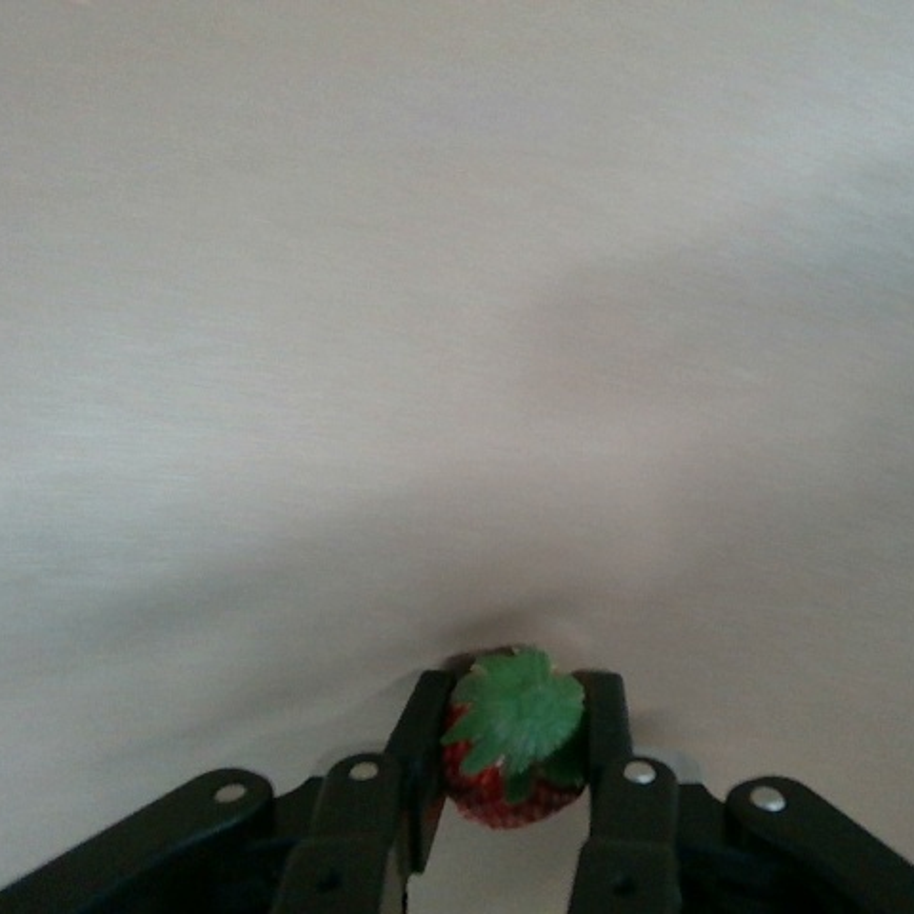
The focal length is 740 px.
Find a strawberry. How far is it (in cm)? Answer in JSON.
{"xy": [511, 747], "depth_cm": 13.0}
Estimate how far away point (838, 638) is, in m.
0.156
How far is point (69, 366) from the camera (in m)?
0.150
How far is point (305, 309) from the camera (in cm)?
14.8
